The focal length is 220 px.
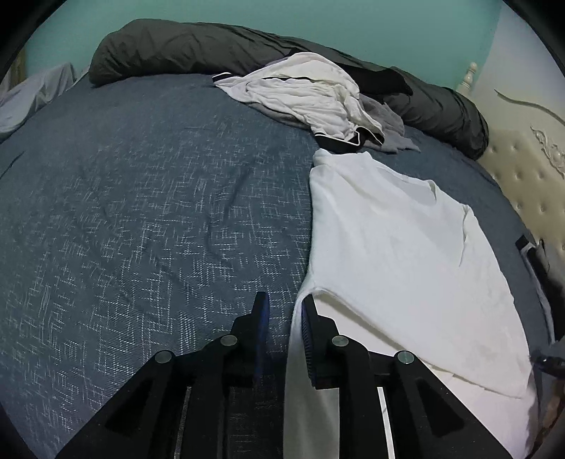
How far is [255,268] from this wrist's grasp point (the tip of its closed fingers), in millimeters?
47

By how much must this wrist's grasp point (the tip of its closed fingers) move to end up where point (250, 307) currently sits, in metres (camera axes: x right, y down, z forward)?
(-0.023, 0.013, 0.020)

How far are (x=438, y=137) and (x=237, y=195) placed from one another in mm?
962

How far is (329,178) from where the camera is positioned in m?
0.257

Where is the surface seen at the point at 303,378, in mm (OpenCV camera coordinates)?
(14, 91, 124)

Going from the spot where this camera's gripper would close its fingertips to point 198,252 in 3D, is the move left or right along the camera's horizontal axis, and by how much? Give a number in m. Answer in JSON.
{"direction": "left", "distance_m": 0.067}

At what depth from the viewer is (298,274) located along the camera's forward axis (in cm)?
17.8

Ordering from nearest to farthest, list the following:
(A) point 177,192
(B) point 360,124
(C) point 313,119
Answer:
(A) point 177,192, (C) point 313,119, (B) point 360,124

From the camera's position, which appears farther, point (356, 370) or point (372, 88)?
point (372, 88)

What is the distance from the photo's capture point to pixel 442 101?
607 mm

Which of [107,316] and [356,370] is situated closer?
[356,370]

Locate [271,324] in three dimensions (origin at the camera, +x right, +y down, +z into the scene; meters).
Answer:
(-0.008, 0.059, 0.147)

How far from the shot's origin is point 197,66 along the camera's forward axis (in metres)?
0.463

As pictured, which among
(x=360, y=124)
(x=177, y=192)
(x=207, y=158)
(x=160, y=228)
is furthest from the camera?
(x=360, y=124)

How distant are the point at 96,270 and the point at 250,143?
24.9 centimetres

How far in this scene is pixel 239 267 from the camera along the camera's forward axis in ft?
0.551

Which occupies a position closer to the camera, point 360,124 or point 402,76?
point 360,124

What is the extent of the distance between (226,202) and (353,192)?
6.09 inches

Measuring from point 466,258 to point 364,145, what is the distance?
0.294m

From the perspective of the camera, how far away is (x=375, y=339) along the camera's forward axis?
151 mm

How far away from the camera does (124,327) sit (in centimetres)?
11.3

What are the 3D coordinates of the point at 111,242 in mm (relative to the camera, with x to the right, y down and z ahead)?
(-148, 1, 146)

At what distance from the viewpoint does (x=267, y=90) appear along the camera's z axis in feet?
1.235

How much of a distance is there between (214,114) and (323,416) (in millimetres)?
430

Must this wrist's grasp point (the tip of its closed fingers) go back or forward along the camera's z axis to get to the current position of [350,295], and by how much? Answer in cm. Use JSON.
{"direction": "forward", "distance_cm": 3.5}

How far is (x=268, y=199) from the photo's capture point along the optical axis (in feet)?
0.732

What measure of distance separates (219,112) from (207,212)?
0.835 feet
